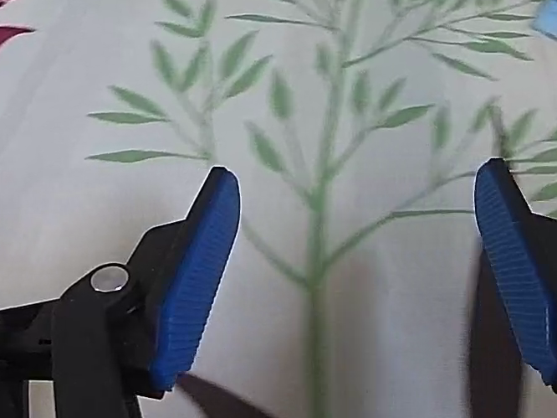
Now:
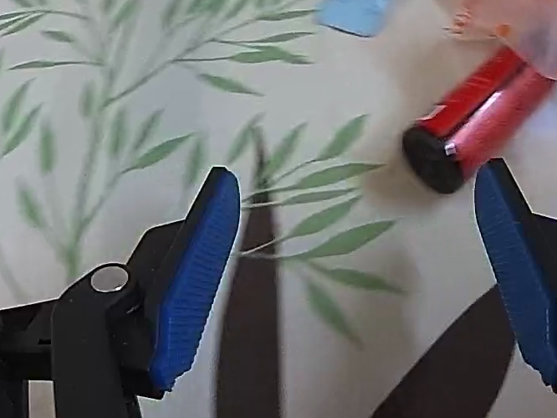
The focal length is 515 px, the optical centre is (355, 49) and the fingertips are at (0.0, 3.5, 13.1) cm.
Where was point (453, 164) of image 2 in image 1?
out of view
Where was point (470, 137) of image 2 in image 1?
out of view
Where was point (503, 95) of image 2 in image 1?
out of view
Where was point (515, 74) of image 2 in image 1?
out of view
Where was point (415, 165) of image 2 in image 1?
out of view
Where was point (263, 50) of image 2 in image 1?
[490, 43]
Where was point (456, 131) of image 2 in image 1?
out of view
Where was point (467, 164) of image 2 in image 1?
out of view
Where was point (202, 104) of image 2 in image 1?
[442, 79]
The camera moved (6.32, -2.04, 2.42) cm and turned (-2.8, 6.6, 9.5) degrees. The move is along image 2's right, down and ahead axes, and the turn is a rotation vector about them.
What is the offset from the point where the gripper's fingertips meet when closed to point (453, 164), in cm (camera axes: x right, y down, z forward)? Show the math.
In image 1: out of view, so can't triangulate
Depth ≈ 13.4 cm
Right of the camera = (x - centre x) × depth / focal length = (453 - 355) × 13.4 / 515 = 2.5 cm
Down from the camera = (y - centre y) × depth / focal length = (164 - 49) × 13.4 / 515 = 3.0 cm
From the fingertips = (right, down, depth) - fingertips = (2.5, 3.0, 13.4) - (0.0, 3.5, 13.1) = (2.5, -0.5, 0.3) cm
Between the fingers? maybe
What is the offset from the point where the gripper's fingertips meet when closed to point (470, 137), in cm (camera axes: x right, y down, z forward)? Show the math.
In image 1: out of view, so can't triangulate
Depth ≈ 13.7 cm
Right of the camera = (x - centre x) × depth / focal length = (470 - 355) × 13.7 / 515 = 3.1 cm
Down from the camera = (y - centre y) × depth / focal length = (137 - 49) × 13.7 / 515 = 2.3 cm
From the fingertips = (right, down, depth) - fingertips = (3.1, 2.3, 13.7) - (0.0, 3.5, 13.1) = (3.1, -1.2, 0.6) cm
Between the fingers? maybe
